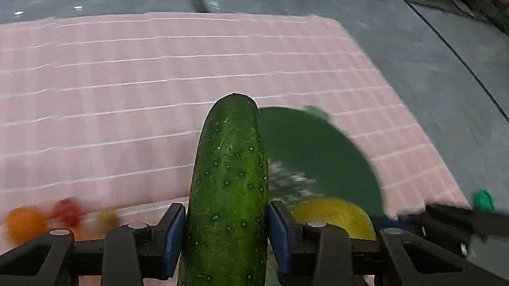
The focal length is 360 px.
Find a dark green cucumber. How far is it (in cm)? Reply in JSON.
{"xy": [228, 184], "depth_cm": 13.7}
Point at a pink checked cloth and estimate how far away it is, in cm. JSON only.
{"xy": [37, 103], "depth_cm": 39.0}
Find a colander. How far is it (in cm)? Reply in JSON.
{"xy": [314, 151], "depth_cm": 40.5}
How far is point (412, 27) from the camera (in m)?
1.863
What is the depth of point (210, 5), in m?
1.384
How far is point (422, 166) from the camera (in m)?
0.508
